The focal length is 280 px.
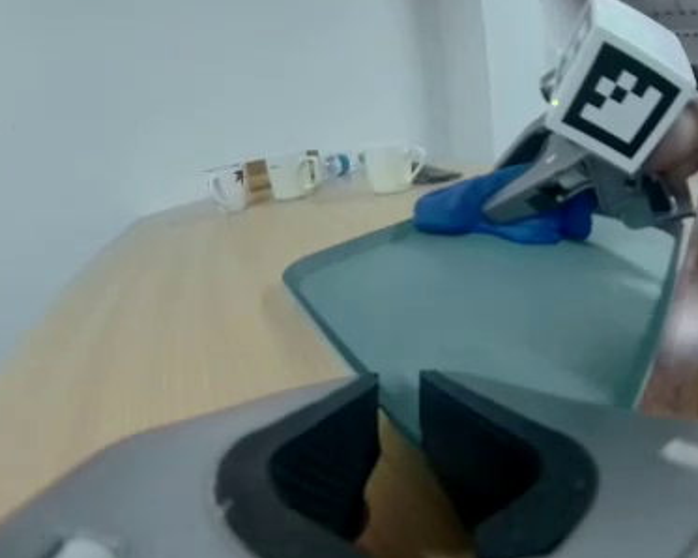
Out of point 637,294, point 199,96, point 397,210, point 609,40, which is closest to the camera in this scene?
point 609,40

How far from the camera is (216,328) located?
20.7 cm

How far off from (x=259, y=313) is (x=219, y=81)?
33.83 inches

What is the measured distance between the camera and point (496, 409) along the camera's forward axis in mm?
72

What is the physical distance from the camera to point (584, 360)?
124 millimetres

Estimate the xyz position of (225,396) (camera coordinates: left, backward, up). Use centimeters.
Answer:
(6.8, -14.9, -6.5)

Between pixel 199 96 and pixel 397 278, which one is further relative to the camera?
pixel 199 96

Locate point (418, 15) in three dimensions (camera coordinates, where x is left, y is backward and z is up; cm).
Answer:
(-25.7, -81.0, 104.3)

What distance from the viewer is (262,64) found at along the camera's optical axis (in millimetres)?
727

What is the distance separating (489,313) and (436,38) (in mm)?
1266

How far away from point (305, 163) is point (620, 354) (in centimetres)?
57.0

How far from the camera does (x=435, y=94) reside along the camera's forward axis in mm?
976

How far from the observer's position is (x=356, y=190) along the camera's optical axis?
564mm

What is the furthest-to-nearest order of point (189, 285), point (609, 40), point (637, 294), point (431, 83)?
point (431, 83) → point (189, 285) → point (637, 294) → point (609, 40)

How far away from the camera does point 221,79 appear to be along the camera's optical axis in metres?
0.706

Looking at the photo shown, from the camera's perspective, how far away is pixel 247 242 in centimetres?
37.5

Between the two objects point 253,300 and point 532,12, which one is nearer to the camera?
point 253,300

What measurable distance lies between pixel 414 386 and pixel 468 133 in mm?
1141

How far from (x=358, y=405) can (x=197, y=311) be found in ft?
0.629

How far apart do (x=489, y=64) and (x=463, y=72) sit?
0.126m

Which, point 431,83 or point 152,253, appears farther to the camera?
point 431,83

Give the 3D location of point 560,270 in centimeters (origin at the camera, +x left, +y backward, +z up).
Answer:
(-15.9, -18.0, 0.2)

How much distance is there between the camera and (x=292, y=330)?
194 millimetres
